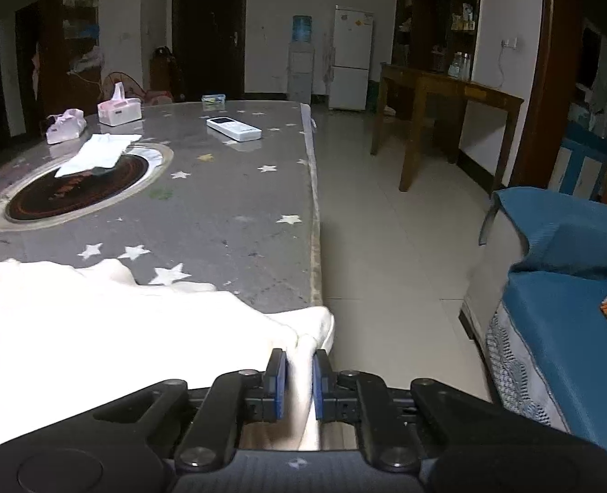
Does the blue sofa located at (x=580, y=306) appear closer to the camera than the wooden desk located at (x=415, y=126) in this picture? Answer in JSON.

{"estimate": true}

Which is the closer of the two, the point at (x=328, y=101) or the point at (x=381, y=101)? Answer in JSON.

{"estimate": "point at (x=381, y=101)"}

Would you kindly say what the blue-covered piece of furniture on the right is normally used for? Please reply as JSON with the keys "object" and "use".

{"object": "sofa", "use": "sitting"}

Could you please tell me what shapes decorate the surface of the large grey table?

The grey table's surface is decorated with pale star shapes.

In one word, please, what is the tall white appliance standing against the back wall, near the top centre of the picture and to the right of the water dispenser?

Refrigerator

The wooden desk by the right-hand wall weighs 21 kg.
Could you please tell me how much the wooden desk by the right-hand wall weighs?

The wooden desk weighs 21 kg.

